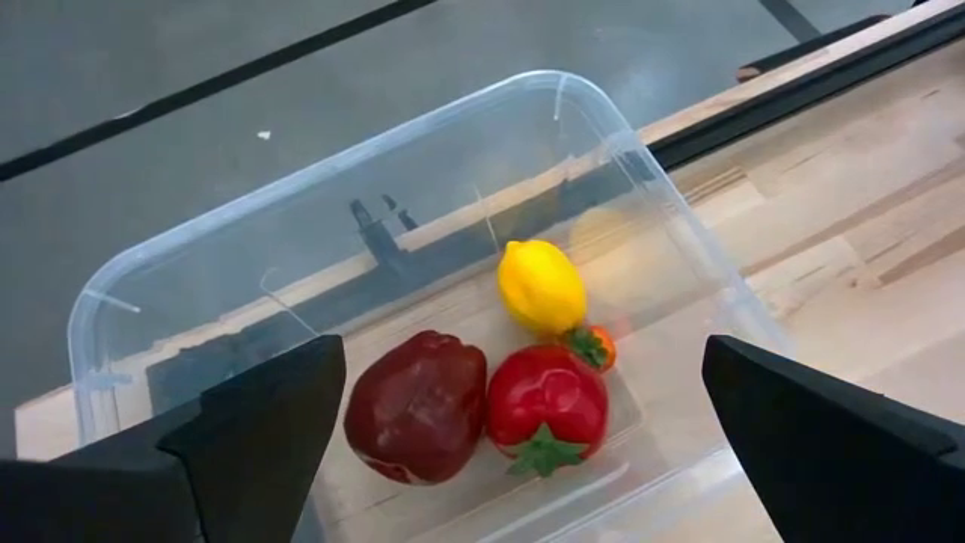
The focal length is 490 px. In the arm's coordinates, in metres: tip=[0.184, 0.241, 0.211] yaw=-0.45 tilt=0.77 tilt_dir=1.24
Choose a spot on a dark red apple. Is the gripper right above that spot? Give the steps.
Dark red apple: pixel (418, 403)
Going straight down, the gripper lands at: (543, 436)
Error right in the image ≈ -0.066 m
Error up in the image ≈ 0.016 m
Image right, in the arm's axes = (cos(yaw), sin(yaw)) = (cos(-0.45), sin(-0.45)) = (0.900, -0.435)
Image up, in the arm's axes = (-sin(yaw), cos(yaw)) = (0.435, 0.900)
Move = error right · image right + error up · image up = -0.066 · (0.900, -0.435) + 0.016 · (0.435, 0.900) = (-0.052, 0.043) m
Target = tip + move = (0.184, 0.241) + (-0.052, 0.043) = (0.132, 0.284) m
Distance to move = √((-0.052)² + 0.043²) = 0.067 m
Lined up (within 0.02 m)? 0.067 ≥ 0.02, so no
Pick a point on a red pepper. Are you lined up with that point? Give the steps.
Red pepper: pixel (546, 403)
Going straight down, the gripper lands at: (543, 436)
Error right in the image ≈ 0.002 m
Error up in the image ≈ 0.016 m
Image right, in the arm's axes = (cos(yaw), sin(yaw)) = (cos(-0.45), sin(-0.45)) = (0.900, -0.435)
Image up, in the arm's axes = (-sin(yaw), cos(yaw)) = (0.435, 0.900)
Move = error right · image right + error up · image up = 0.002 · (0.900, -0.435) + 0.016 · (0.435, 0.900) = (0.009, 0.014) m
Target = tip + move = (0.184, 0.241) + (0.009, 0.014) = (0.193, 0.255) m
Distance to move = √(0.009² + 0.014²) = 0.017 m
Lined up (within 0.02 m)? 0.017 < 0.02, so yes
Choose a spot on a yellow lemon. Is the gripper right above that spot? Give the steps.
Yellow lemon: pixel (540, 284)
Going straight down, the gripper lands at: (543, 436)
Error right in the image ≈ 0.003 m
Error up in the image ≈ 0.089 m
Image right, in the arm's axes = (cos(yaw), sin(yaw)) = (cos(-0.45), sin(-0.45)) = (0.900, -0.435)
Image up, in the arm's axes = (-sin(yaw), cos(yaw)) = (0.435, 0.900)
Move = error right · image right + error up · image up = 0.003 · (0.900, -0.435) + 0.089 · (0.435, 0.900) = (0.041, 0.079) m
Target = tip + move = (0.184, 0.241) + (0.041, 0.079) = (0.225, 0.320) m
Distance to move = √(0.041² + 0.079²) = 0.089 m
Lined up (within 0.02 m)? 0.089 ≥ 0.02, so no
